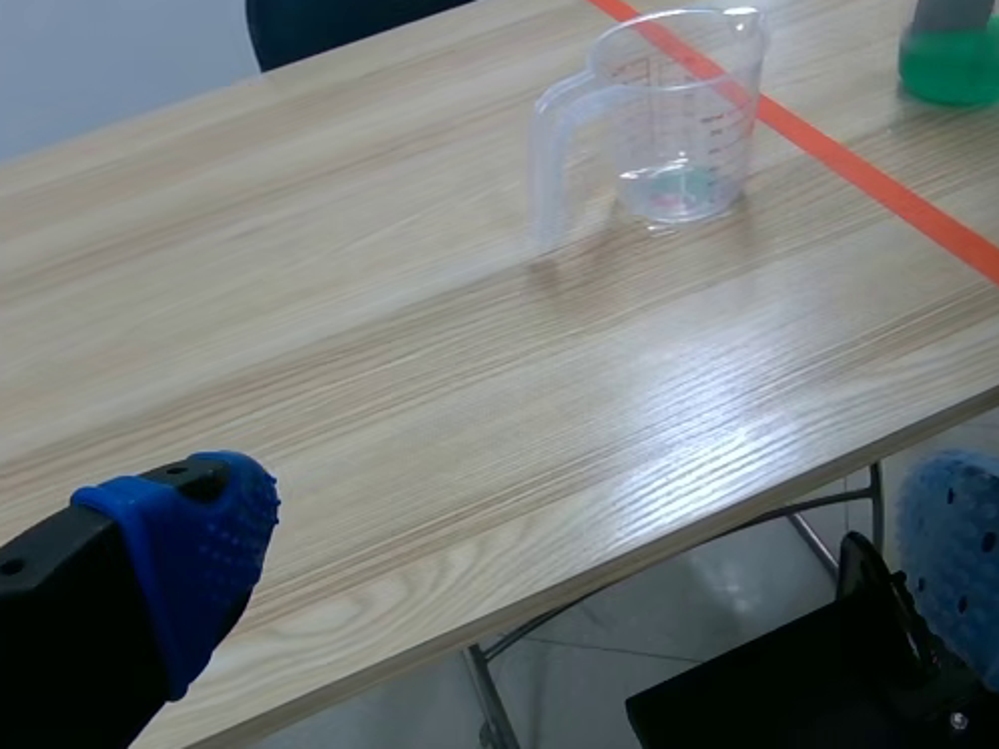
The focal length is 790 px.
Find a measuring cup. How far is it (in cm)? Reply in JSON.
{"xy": [650, 103], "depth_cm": 38.5}
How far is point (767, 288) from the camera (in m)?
0.398
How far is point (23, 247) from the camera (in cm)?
55.1
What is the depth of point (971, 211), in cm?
41.1
